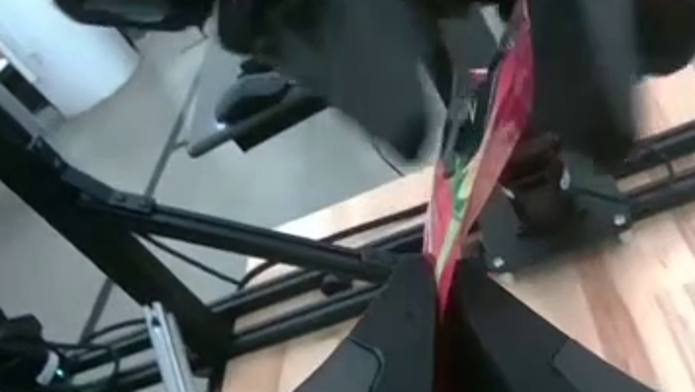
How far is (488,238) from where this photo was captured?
568mm

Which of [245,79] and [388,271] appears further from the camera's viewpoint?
[245,79]

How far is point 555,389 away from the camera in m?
0.063

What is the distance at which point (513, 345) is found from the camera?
73mm

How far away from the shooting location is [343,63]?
0.130 m

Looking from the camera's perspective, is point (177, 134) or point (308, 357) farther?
point (177, 134)

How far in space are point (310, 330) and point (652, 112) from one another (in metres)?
0.401

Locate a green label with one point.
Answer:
(482, 138)

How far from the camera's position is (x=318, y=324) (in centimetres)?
63.8

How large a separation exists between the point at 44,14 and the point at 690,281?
4.431 metres

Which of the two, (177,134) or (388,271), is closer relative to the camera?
(388,271)

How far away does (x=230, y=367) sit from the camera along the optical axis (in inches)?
26.40

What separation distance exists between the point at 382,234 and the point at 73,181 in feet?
1.002

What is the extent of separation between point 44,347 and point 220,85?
1.526 ft

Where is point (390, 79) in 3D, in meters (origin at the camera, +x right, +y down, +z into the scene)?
(0.008, -0.021, 0.115)

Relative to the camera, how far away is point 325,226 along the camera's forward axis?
2.463 feet

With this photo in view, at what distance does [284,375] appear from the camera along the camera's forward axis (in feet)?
2.040

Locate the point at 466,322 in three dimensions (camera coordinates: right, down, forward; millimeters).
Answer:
(16, 16, 83)
